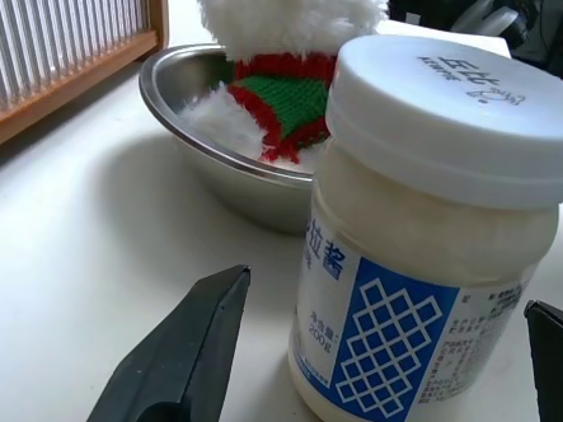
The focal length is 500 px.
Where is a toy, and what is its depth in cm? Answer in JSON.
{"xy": [282, 12], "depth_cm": 21.8}
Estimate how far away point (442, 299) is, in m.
0.11
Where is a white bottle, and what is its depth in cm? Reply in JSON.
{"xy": [460, 145], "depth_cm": 9.2}
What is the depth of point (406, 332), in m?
0.12
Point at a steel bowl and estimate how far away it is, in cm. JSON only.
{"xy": [177, 75], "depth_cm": 25.3}
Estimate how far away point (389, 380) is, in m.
0.13
